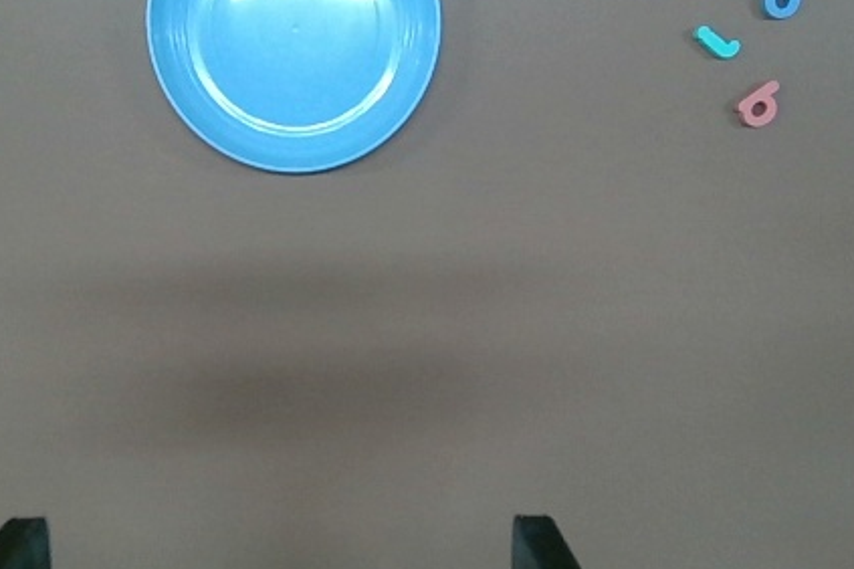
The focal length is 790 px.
Question: Should the gripper go up or down in the onboard camera view so it's aimed squarely at the blue plate at [293, 21]?
Answer: up

Question: The blue plate at [293, 21]: still ahead of the fingertips after they advance 20 cm in the direction they face? Yes or no?
Answer: yes

